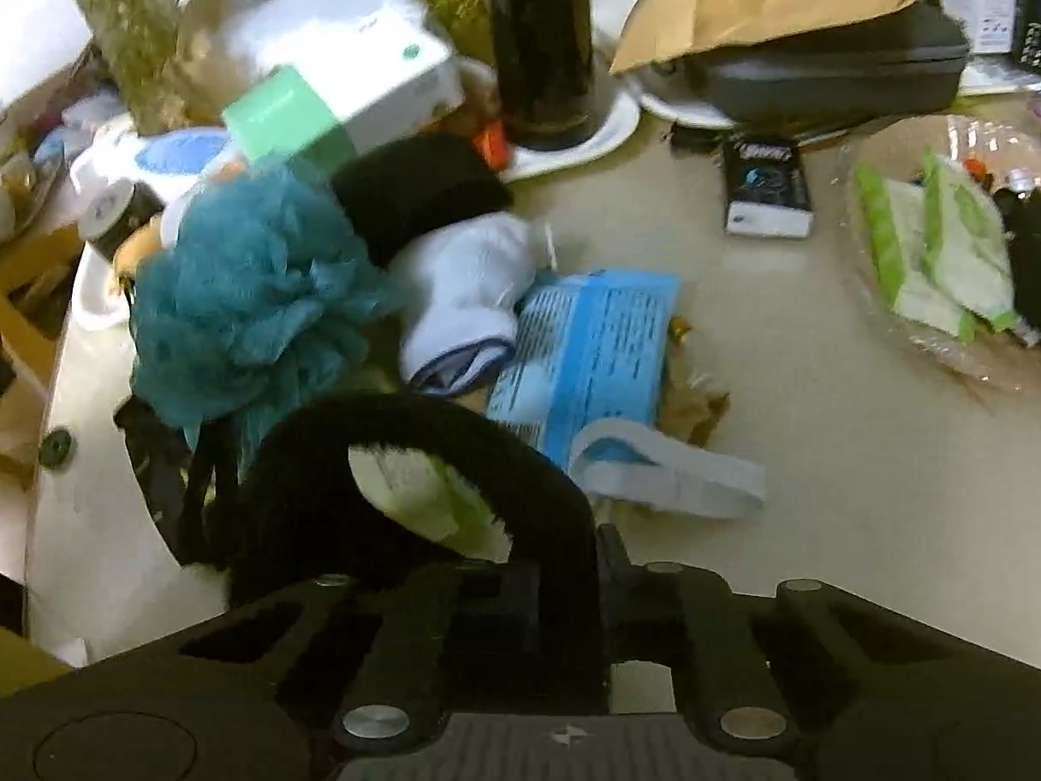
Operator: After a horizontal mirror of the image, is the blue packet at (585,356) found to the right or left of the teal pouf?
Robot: left
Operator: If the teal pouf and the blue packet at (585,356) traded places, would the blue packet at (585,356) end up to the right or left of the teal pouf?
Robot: left
